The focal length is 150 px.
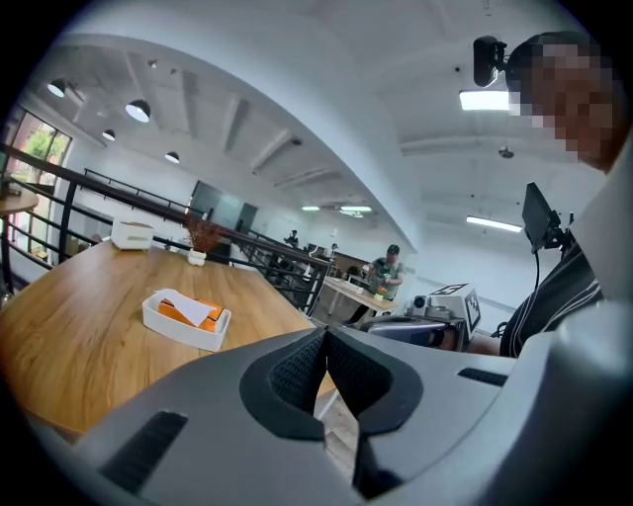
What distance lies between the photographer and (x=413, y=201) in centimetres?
355.2

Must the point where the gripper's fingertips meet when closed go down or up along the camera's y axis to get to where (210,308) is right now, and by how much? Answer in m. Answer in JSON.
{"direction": "down", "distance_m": 0.099}

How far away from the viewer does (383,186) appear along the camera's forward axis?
2.486 meters

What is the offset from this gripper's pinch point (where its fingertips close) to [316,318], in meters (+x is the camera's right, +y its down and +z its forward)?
(-0.108, 1.229, 2.675)

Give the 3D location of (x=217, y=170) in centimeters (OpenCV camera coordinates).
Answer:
(-440.0, -352.0, 510.8)

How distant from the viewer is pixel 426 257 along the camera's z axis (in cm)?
443.8

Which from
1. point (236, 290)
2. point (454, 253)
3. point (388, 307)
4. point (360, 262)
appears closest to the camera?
point (236, 290)

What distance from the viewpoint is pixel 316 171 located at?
15.346 ft

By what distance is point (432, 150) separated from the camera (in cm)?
216.3

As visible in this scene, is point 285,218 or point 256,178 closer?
point 256,178

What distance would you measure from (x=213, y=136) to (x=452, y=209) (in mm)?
8392

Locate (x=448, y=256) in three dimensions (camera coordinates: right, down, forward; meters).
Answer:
(4.098, 0.100, 3.966)

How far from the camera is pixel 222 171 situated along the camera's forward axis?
523.7 centimetres

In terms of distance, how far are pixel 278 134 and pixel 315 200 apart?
131.52 inches

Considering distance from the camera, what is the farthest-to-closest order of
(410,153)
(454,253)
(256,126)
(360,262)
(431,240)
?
(360,262) > (431,240) > (454,253) > (256,126) > (410,153)

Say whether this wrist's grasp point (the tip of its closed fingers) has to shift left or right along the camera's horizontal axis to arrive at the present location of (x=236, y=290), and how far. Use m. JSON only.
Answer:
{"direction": "left", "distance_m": 0.452}

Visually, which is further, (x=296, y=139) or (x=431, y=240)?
(x=431, y=240)

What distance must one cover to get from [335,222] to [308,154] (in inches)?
134.12

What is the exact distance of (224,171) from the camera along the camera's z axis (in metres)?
5.285

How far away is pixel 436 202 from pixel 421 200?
0.451 meters

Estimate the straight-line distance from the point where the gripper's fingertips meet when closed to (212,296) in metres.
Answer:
0.651

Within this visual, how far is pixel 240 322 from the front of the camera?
0.483m

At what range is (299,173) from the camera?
17.274 feet

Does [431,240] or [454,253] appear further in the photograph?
[431,240]

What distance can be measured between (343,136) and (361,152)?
1.365 ft

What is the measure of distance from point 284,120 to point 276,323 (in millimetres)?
1903

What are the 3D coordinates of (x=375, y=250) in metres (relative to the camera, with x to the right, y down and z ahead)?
(2.148, -0.112, 5.726)
